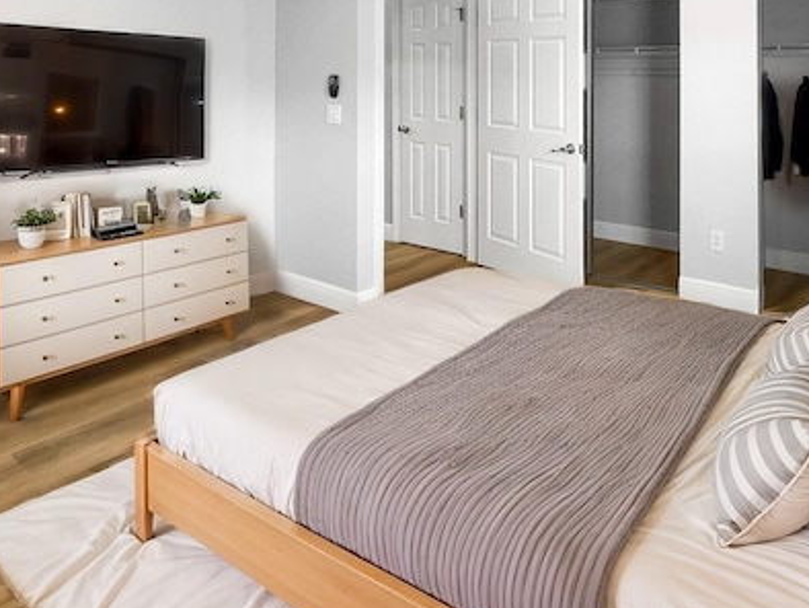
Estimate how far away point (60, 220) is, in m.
3.75
